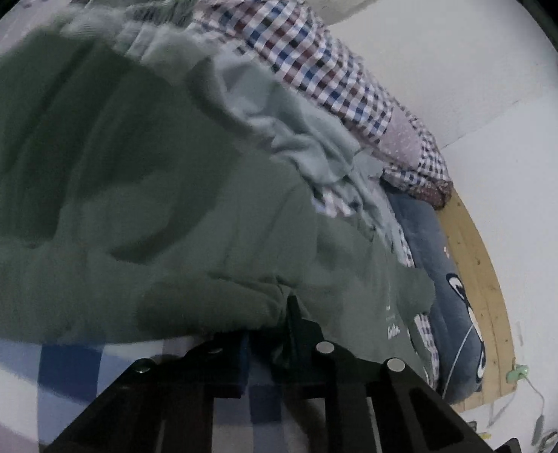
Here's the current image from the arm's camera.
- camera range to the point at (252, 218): 154 mm.
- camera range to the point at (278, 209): 175 mm.
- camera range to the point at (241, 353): 75 mm.
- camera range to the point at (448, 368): 491 mm.
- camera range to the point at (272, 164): 197 mm.
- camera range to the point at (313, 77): 551 mm.
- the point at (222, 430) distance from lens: 73 mm.
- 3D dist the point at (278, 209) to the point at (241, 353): 117 mm.
